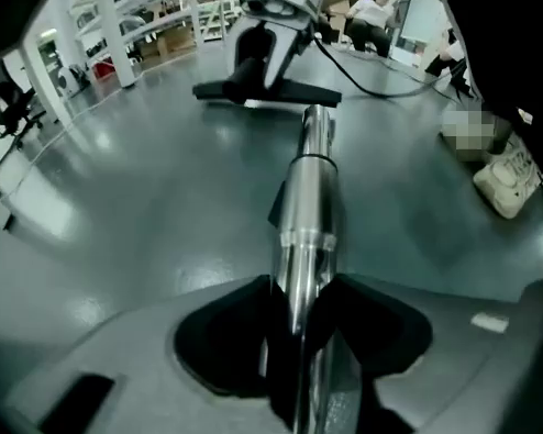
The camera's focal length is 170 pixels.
- Which one is closer to the lens, the surface at column 251, row 297 or the surface at column 270, row 55, in this image?
- the surface at column 251, row 297
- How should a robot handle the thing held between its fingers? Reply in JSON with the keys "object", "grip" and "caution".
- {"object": "shiny metal tube", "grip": "close both fingers firmly around the tube and keep it lined up between them", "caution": "the polished surface may slip, so move slowly and keep clear of the nearby cable and the person's foot"}
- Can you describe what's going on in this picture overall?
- A gripper with dark fingers is holding a shiny metal tube above a glossy grey-green floor. Just past the tube is a pale device with a wide black base, which looks like a vacuum cleaner head. Shelves and people can be seen towards the back of the room, and there is a light-coloured shoe on the right.
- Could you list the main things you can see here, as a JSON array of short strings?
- ["shiny metal tube", "black gripper fingers", "vacuum-like floor head", "black cable", "glossy floor", "light-coloured shoe", "shelving", "people in the background"]
